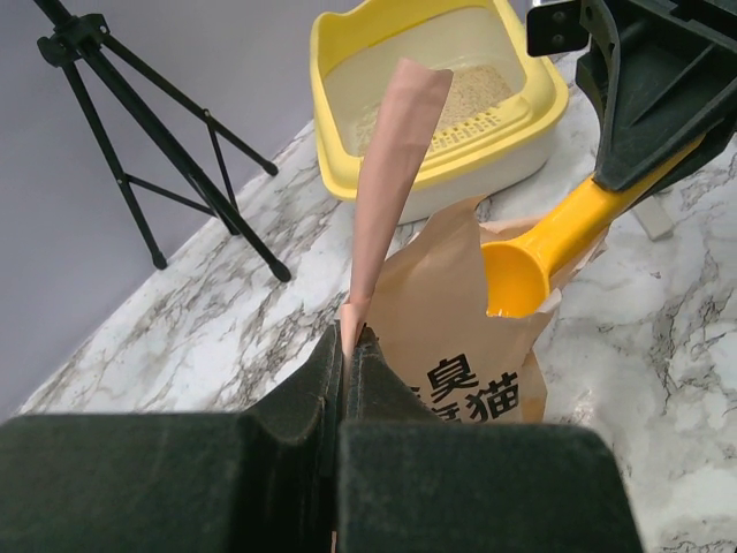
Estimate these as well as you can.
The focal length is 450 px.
Is the paper bag near (461, 334) nearer the camera than the yellow scoop near (542, 248) is?
Yes.
Work out how far the spot at pixel (698, 487) is from the camera's viewpoint. Report lengths in inches.
Maybe 11.5 inches.
From this vantage point, how far off is the spot at pixel (187, 292), in inches?
Around 24.5 inches.
Distance between the spot at pixel (602, 86) and the yellow scoop near (542, 248) please
Report lengths in inches.
Looks like 5.0 inches.
What is the true 3D distance from the spot at pixel (143, 311) to the paper bag near (461, 334), in inches?
It's about 22.7 inches.
